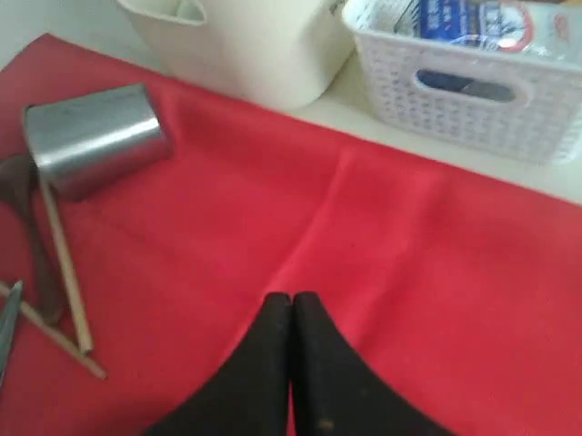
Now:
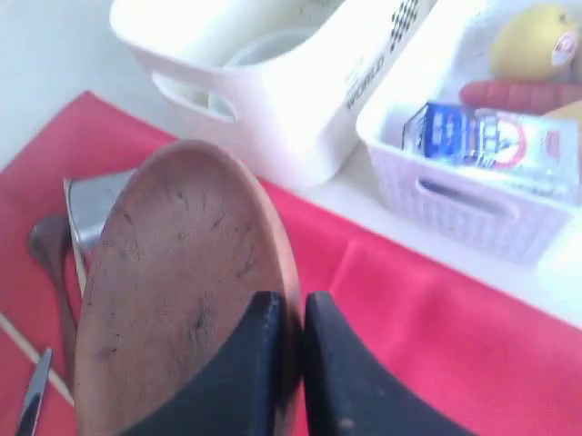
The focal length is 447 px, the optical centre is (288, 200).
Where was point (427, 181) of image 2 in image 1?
[426, 72]
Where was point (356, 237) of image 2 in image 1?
[350, 147]
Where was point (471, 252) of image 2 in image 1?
[475, 158]
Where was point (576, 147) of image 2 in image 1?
out of view
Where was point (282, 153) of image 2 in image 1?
[261, 57]
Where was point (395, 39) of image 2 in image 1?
out of view
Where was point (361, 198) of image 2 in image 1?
[351, 113]
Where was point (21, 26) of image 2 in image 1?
out of view
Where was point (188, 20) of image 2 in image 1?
out of view
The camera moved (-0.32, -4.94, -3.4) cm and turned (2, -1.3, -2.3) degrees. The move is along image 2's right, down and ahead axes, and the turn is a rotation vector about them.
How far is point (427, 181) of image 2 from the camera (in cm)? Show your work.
Match in image 1: (426, 72)
Lens distortion: small
Corrected for the turn = (426, 72) rotated by (-2, 1.3, 2.3) degrees = (441, 94)
Parallax in y = 94 - 181 = -87 px
Pixels from centre = 94 - 200 = -106 px
Depth = (focal length * move down - pixels from centre * move ahead) / parallax = (447 * (-4.94) - (-106) * (-3.4)) / (-87) = (-2208.18 - 360.4) / (-87) = -2568.58 / (-87) = 29.5 cm
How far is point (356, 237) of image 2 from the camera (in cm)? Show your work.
Match in image 1: (350, 147)
Lens distortion: small
Corrected for the turn = (350, 147) rotated by (-2, 1.3, 2.3) degrees = (362, 165)
Parallax in y = 165 - 237 = -72 px
Pixels from centre = 165 - 200 = -35 px
Depth = (focal length * move down - pixels from centre * move ahead) / parallax = (447 * (-4.94) - (-35) * (-3.4)) / (-72) = (-2208.18 - 119) / (-72) = -2327.18 / (-72) = 32.3 cm
